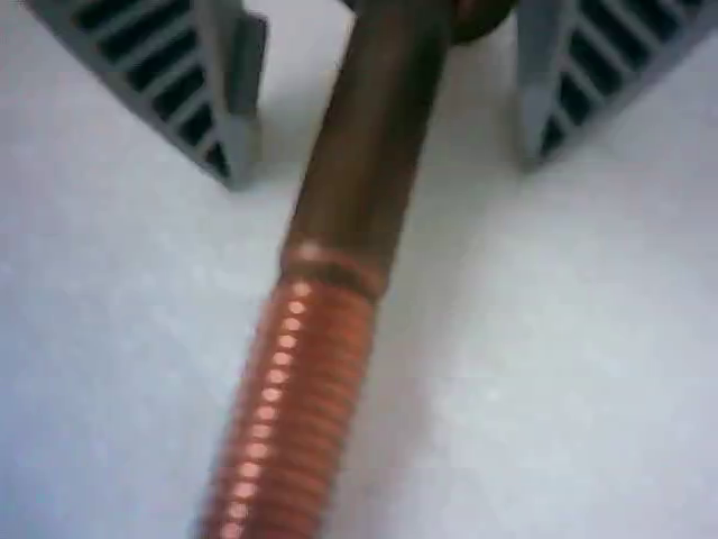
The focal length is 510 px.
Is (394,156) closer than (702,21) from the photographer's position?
No

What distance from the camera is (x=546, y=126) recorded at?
93 millimetres

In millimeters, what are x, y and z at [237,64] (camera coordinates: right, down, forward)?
(-18, -32, 83)

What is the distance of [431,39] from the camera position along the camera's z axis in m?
0.090

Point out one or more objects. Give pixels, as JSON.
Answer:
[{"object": "copper bolt", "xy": [338, 281]}]

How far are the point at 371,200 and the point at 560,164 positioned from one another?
5.3 cm

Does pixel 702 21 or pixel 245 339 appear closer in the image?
pixel 702 21

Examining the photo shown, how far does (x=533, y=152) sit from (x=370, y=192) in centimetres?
3.8

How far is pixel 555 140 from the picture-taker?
3.73 inches

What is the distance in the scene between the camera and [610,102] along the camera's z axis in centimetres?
7.8

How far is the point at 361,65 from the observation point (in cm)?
8.7

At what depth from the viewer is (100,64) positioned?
0.230ft

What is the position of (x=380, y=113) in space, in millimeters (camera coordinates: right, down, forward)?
(6, -25, 85)

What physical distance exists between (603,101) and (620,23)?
1.3 centimetres

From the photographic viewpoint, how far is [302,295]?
87mm

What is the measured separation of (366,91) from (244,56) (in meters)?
0.021

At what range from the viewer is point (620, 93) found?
0.076 meters
